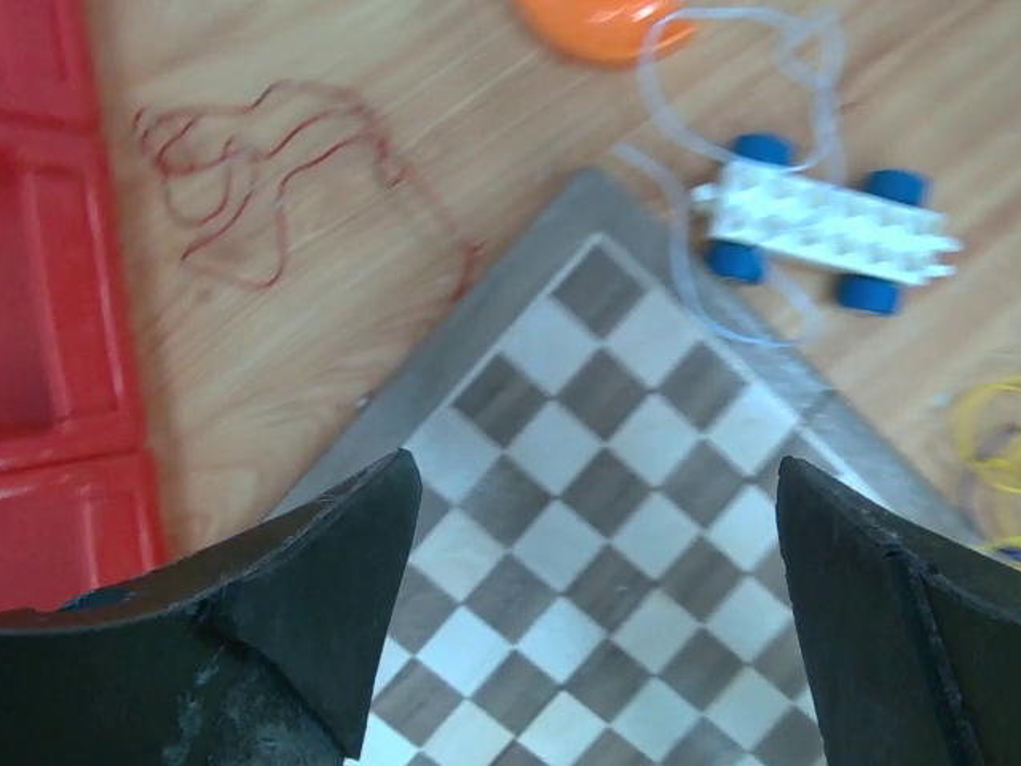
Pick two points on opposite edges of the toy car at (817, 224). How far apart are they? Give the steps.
True size ≈ 11.2 cm
Endpoints: (692, 191), (938, 256)
Apparent size = √((938 - 692)² + (256 - 191)²) = 254 px
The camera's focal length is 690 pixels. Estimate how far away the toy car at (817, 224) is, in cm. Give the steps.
Depth = focal length × true size / apparent size = 690 × 11.2 / 254 = 30.4 cm
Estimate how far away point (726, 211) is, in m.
0.286
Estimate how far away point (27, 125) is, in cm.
24.1
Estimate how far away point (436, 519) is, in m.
0.292
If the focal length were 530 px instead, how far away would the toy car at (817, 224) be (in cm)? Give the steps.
Depth = focal length × true size / apparent size = 530 × 11.2 / 254 = 23.4 cm
